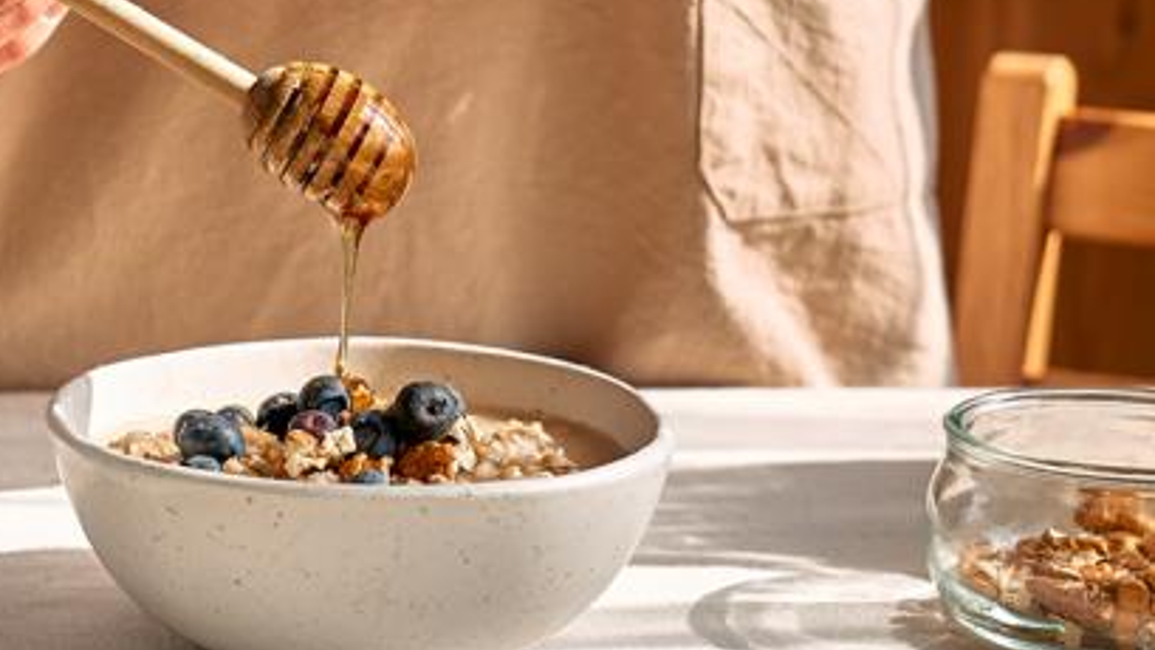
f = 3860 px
<question>Please estimate how far the wooden honey dipper at <275, 103> lies from the white ceramic bowl at <360, 538>. Report lengths in centimetres.</question>
<answer>13.7</answer>
